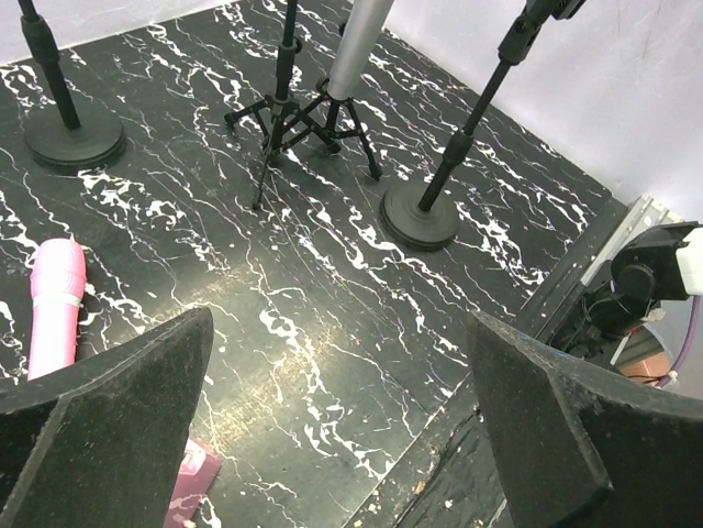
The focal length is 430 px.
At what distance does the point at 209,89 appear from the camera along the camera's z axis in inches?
24.77

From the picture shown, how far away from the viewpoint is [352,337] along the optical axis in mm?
469

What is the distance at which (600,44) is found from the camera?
626mm

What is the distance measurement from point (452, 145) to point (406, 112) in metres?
0.256

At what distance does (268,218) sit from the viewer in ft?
1.734

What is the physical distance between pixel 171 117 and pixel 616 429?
63.1cm

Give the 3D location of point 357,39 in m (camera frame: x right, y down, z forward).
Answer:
(0.014, -0.223, 0.417)

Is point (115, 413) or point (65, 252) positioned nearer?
point (115, 413)

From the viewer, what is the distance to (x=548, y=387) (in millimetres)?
91

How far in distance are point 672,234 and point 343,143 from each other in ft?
1.365

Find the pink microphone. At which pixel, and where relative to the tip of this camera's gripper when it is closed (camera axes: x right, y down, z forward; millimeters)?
(55, 309), offset (-257, 20, 233)

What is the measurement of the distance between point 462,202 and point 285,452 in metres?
0.409

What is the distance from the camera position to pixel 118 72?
610 millimetres

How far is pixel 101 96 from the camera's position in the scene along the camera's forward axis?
0.579m

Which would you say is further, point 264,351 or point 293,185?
point 293,185

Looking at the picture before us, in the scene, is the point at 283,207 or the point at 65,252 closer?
the point at 65,252

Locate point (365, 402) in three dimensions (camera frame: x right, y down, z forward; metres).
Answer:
(0.022, 0.136, 0.434)

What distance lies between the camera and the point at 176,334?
0.117 metres
